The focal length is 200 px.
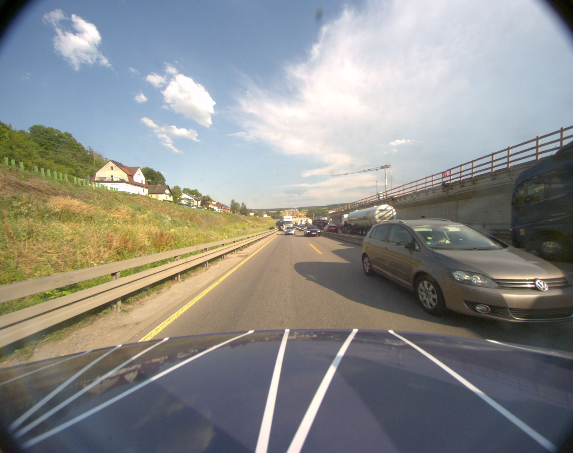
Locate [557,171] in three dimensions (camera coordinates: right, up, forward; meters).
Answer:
(8.79, 1.87, 6.55)

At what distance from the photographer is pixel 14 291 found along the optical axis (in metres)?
4.28

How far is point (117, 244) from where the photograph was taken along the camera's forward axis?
7.90 m

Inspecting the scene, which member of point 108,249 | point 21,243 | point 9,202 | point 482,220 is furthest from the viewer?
point 482,220

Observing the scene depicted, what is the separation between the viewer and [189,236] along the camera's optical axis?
1309 cm

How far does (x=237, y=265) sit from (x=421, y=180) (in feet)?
78.3

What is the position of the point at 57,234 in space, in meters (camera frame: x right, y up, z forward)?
(-6.99, -0.16, 6.12)

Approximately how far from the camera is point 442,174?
64.8 ft

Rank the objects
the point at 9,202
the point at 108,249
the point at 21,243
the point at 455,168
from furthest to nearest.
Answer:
the point at 455,168 > the point at 9,202 > the point at 108,249 > the point at 21,243

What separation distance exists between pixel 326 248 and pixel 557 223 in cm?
958

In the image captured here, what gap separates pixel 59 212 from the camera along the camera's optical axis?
10.2 meters

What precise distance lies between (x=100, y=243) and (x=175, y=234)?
218 inches

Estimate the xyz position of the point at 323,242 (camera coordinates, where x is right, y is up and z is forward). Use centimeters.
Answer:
(327, -123, 1813)

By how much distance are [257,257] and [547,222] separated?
11262mm

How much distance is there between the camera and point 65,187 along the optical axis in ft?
48.7

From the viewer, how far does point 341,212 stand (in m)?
59.2

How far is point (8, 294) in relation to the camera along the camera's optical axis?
4.23 metres

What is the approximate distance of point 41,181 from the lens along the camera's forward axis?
13051 mm

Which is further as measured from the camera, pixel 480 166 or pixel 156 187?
pixel 156 187

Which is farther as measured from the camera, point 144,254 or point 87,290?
point 144,254

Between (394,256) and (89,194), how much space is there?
22.3m

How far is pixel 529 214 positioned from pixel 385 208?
43.7ft

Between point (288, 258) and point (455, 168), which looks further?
point (455, 168)
